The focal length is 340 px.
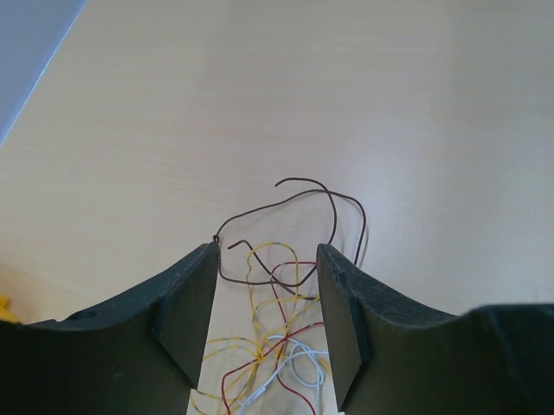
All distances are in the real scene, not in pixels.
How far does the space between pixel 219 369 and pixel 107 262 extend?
0.160m

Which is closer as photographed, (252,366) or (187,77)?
(252,366)

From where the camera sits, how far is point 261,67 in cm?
36.9

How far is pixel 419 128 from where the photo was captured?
0.289 m

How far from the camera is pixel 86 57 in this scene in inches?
18.80

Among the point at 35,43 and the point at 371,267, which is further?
the point at 35,43

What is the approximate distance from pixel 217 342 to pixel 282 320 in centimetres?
5.7

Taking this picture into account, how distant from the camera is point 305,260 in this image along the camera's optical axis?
27.6 centimetres

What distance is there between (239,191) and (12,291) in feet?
0.891

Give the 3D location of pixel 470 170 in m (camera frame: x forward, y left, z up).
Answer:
(0.264, -0.150, 0.033)

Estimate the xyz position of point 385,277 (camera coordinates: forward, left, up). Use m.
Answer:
(0.253, -0.080, -0.049)

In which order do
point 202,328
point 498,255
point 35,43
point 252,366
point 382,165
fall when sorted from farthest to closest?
point 35,43
point 382,165
point 252,366
point 498,255
point 202,328

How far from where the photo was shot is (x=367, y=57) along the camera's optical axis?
332 mm

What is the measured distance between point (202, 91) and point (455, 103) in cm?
26.1

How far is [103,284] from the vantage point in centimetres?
32.7

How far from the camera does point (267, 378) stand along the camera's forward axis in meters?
0.252

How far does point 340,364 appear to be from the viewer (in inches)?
3.57

